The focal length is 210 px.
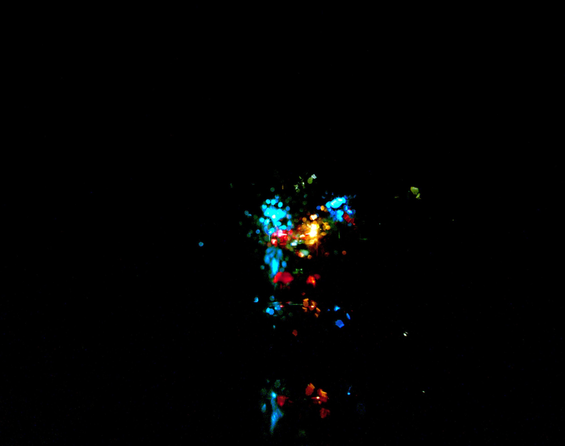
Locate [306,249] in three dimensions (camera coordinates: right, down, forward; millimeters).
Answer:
(850, 1181, 9175)

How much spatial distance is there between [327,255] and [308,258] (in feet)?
2.90

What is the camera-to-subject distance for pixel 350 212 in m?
46.7

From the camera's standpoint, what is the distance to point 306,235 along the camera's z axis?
924 centimetres

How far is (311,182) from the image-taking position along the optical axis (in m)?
41.4

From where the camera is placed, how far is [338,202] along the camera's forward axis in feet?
132

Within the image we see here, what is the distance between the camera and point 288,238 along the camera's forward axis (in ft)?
30.5

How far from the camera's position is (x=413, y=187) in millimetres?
6452

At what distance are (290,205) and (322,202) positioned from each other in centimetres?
627

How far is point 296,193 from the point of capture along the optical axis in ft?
136

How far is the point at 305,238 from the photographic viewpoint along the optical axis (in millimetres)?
9170

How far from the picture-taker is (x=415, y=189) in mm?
6529

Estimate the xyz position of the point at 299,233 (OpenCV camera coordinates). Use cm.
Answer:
(57, 50, 927)

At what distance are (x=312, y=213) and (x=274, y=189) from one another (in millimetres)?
8950

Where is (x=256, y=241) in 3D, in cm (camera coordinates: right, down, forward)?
(-252, 166, 1783)
